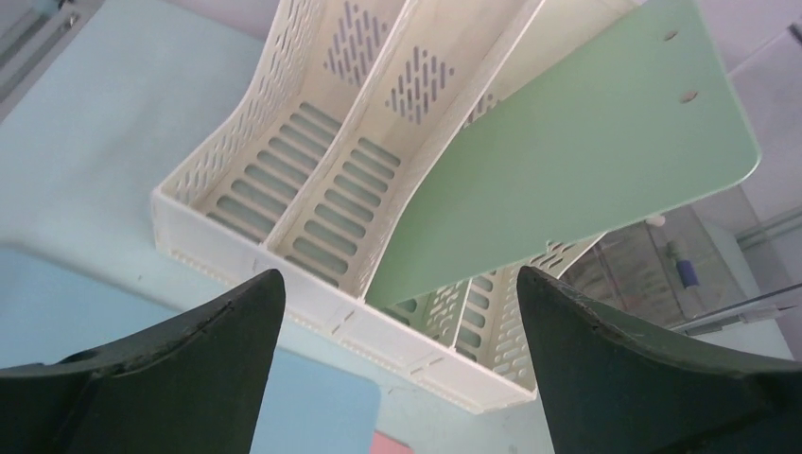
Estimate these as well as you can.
> How far must the arm move sideways so the gripper is aligned with the blue board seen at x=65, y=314 in cm? No need to be exact.
Left 24 cm
> Looking down the gripper's axis, how far ahead of the tips is the blue board in cm? No need to be exact.
5 cm
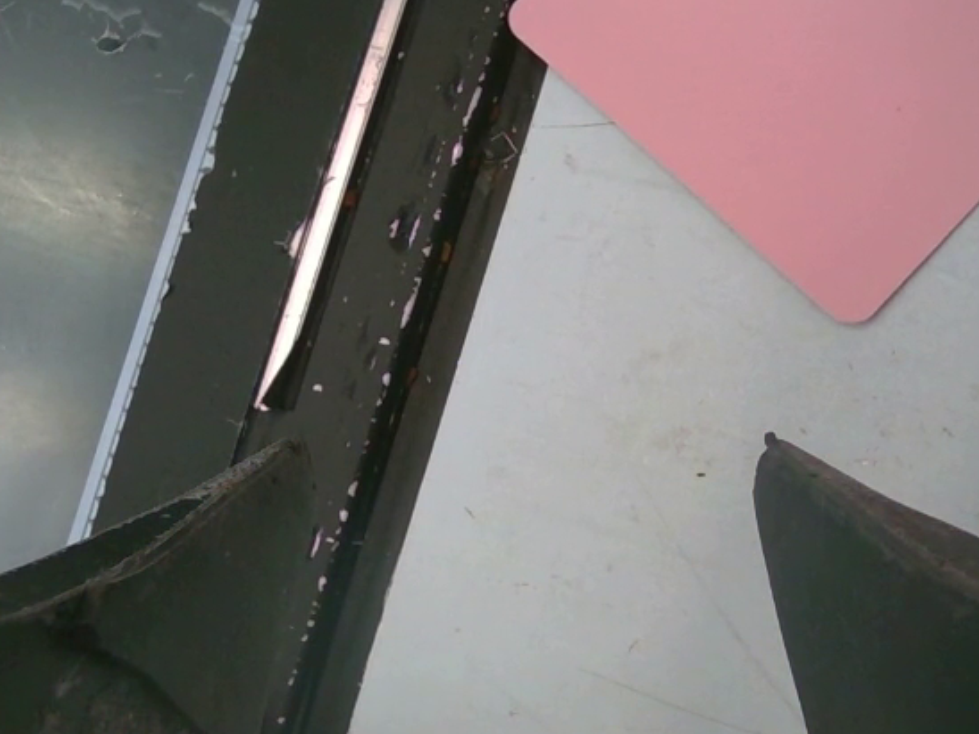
> How far must the arm move sideways so the gripper is aligned with the pink board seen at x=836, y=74 in cm? No need to be exact.
Right 14 cm
> Looking down the gripper's axis, how far ahead of the tips is the pink board in cm? No need to be exact.
24 cm
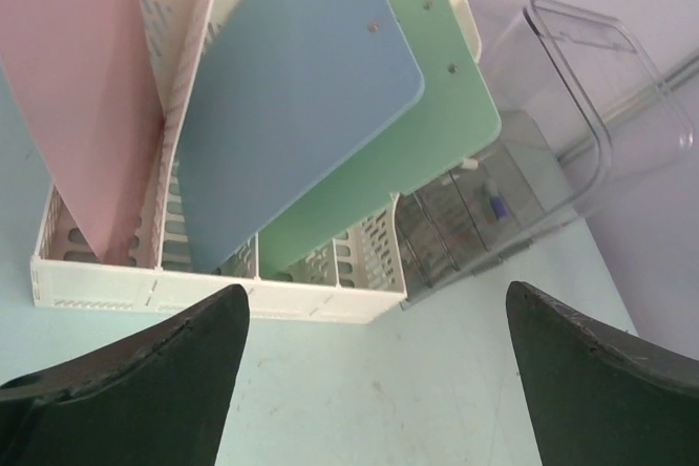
> How far must the arm move sideways so the gripper is aligned with the green clipboard seen at x=449, y=126 in cm? No need to be exact.
Right 6 cm
> Looking down the gripper's axis, how far ahead of the tips is the pink clipboard seen at x=66, y=32 in cm? No need to be exact.
19 cm
